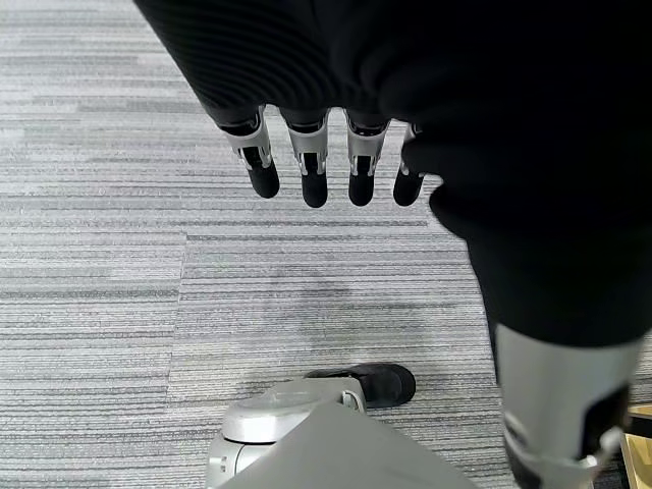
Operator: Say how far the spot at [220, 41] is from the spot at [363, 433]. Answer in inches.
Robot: 7.2 inches
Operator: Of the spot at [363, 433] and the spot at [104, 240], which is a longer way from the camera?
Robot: the spot at [104, 240]
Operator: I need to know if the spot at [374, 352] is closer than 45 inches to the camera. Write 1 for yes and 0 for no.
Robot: 1
